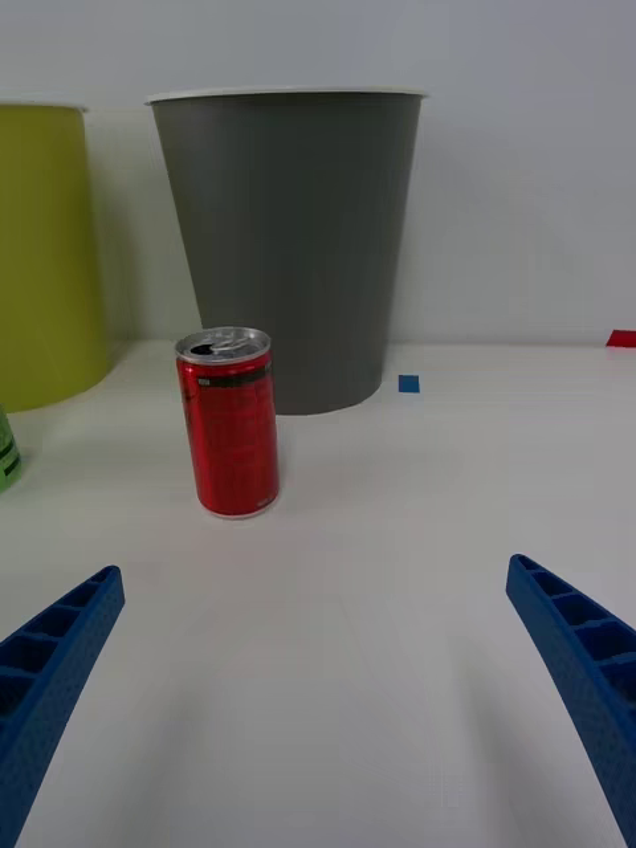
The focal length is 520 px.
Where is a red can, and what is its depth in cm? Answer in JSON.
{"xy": [227, 420], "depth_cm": 28.3}
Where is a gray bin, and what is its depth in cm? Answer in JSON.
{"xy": [289, 239], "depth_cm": 35.8}
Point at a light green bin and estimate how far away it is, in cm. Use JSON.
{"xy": [47, 252], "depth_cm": 40.4}
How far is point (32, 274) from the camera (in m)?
0.40
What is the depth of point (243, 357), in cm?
27.1
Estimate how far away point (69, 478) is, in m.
0.36
